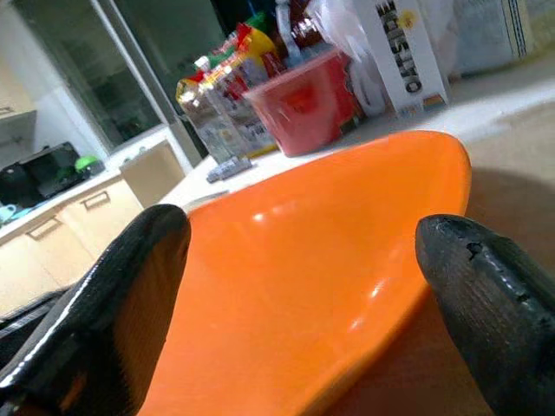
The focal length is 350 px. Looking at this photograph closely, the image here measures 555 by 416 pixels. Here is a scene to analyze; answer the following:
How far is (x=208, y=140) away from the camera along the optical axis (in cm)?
51.7

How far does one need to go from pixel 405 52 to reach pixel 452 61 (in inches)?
2.53

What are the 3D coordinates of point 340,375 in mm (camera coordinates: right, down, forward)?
(16, 43, 86)

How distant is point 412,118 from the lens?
321 mm

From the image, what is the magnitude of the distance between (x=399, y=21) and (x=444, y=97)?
77mm

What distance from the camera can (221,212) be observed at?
273 millimetres

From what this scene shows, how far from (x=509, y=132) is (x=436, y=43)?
135 millimetres

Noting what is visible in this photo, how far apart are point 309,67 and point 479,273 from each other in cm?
30.2

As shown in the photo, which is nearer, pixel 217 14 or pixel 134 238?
pixel 134 238

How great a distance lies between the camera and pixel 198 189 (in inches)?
18.87

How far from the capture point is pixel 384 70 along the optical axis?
315 mm

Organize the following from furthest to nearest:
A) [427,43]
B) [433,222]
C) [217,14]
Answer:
1. [217,14]
2. [427,43]
3. [433,222]

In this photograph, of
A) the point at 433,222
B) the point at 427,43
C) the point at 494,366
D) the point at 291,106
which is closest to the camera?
the point at 494,366

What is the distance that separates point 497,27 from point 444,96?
75 mm

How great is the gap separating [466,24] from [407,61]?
0.074 m

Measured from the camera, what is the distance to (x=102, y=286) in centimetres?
6.2

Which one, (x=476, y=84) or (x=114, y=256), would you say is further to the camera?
(x=476, y=84)

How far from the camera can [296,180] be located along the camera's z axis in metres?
0.237

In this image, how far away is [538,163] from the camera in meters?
0.166

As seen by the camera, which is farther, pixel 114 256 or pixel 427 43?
pixel 427 43

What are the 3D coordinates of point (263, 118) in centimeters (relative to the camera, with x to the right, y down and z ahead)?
(-1.4, -9.7, 39.2)

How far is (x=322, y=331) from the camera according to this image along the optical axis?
13.1cm

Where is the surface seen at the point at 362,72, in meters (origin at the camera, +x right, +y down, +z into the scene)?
(0.083, -0.128, 0.336)
